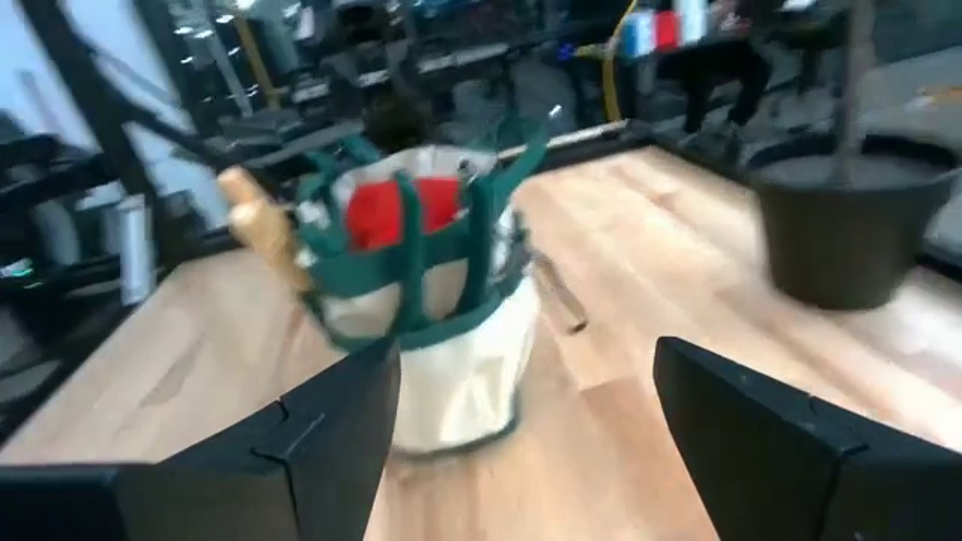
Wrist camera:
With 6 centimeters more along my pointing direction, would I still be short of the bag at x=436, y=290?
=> yes
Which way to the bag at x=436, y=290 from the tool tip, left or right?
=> Hmm, left.
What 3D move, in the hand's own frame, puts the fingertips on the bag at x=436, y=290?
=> Move 3.7 centimeters to the left, 3.7 centimeters down and 12.3 centimeters forward.
